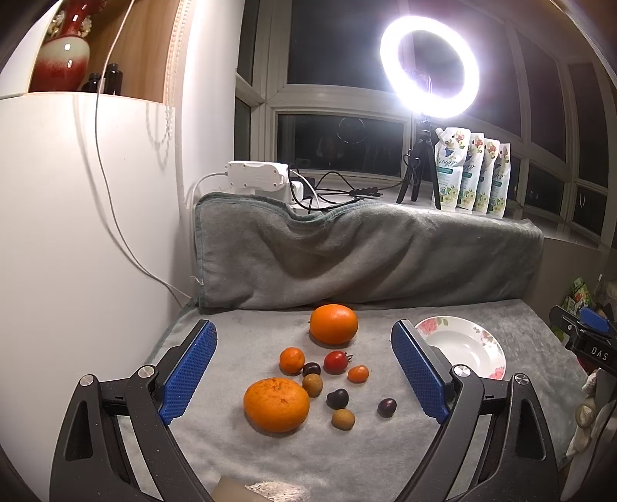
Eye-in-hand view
Camera-to-large orange at (334,323) range?

About 13.5 inches

Camera-to-big mandarin at (277,404) range?

About 8.3 inches

Camera-to-power strip at (257,178) range?

About 16.2 inches

Camera-to-small mandarin at (292,360) range?

About 11.9 inches

Camera-to-red tomato at (336,362) range?

About 12.0 inches

Camera-to-small orange tomato at (358,373) range?

About 11.4 inches

